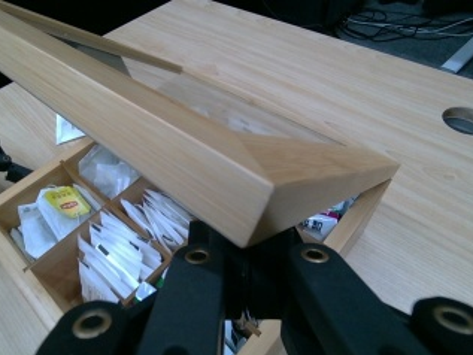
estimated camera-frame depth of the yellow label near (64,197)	265 millimetres
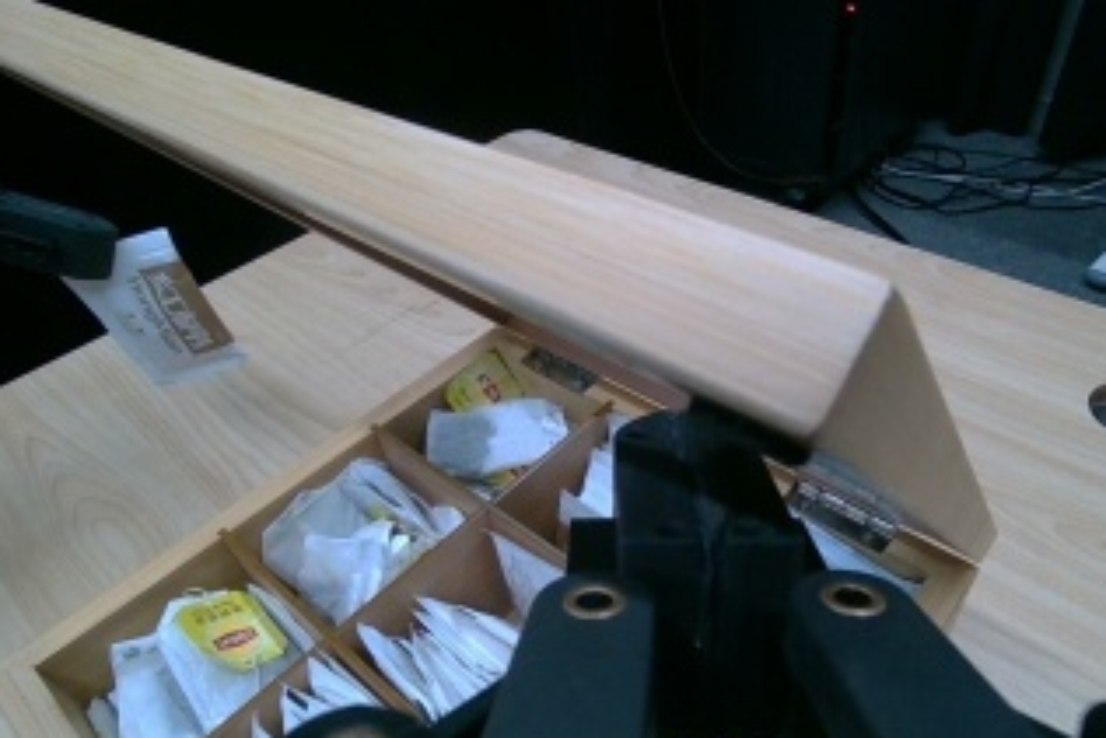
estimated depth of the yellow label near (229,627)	261 millimetres
